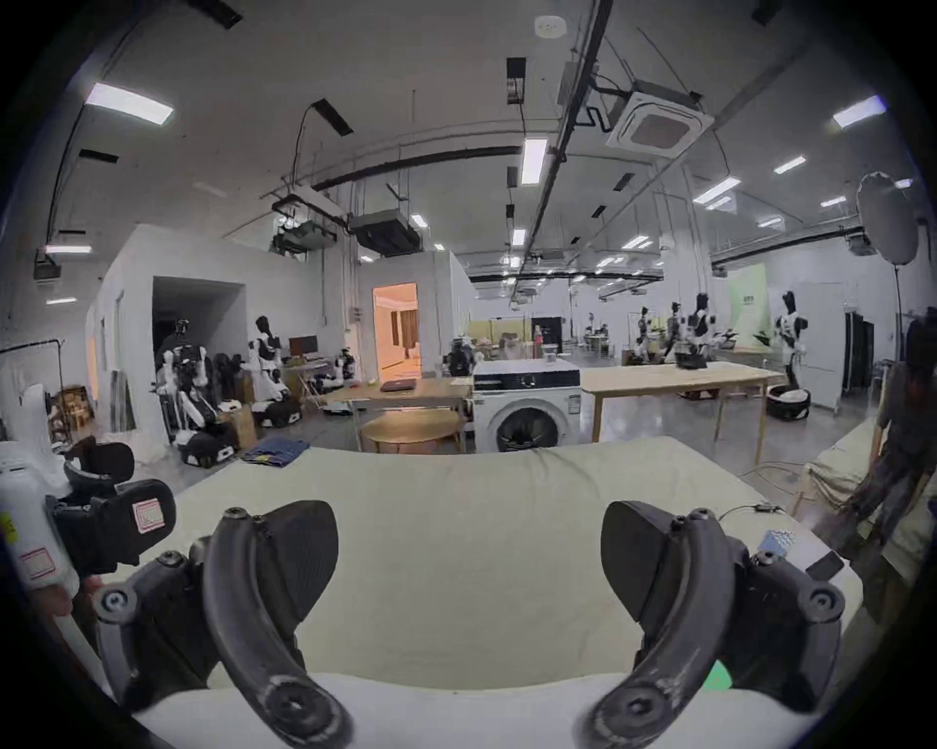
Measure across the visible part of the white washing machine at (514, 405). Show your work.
Real size ≈ 57.6 cm
Edge pixels: (473, 407), (581, 403)
Size in pixels = √((581 − 473)² + (407 − 403)²) = 108 px
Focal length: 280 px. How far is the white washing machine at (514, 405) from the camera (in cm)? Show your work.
Distance = focal length × real size ÷ size in pixels = 280 × 57.6 ÷ 108 = 149.3 cm
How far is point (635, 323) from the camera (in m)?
6.07
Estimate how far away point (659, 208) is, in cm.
480.8
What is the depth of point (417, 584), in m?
0.45
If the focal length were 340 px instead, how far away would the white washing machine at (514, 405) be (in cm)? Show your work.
Distance = focal length × real size ÷ size in pixels = 340 × 57.6 ÷ 108 = 181.3 cm
